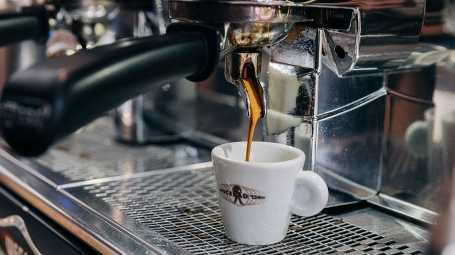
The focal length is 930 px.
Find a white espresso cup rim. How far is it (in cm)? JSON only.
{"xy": [259, 164], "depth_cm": 61.2}
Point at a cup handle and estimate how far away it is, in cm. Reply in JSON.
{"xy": [309, 194], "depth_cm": 63.6}
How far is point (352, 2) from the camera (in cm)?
61.9
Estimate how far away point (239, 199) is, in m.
0.63
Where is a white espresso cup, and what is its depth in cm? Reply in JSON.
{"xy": [263, 190], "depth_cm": 61.9}
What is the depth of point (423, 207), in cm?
69.8
